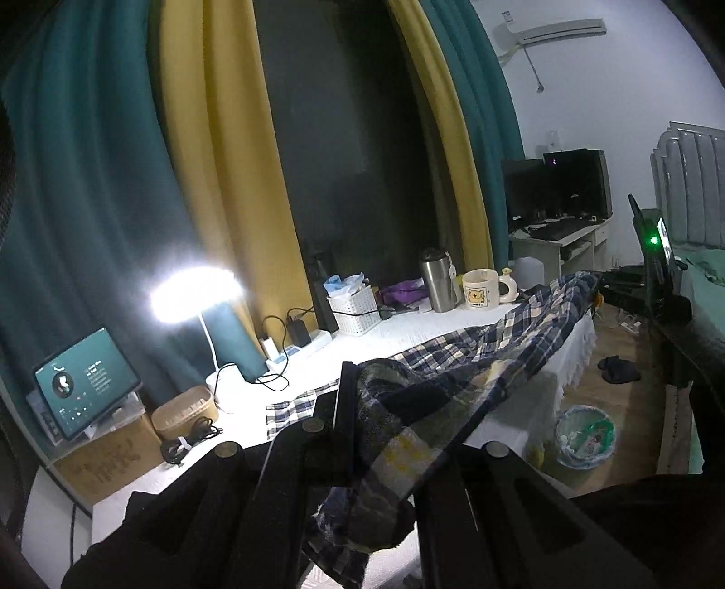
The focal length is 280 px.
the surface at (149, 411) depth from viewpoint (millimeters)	481
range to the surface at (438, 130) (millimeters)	846
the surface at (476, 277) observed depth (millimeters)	700
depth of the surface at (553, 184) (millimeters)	1384
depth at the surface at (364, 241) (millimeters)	884
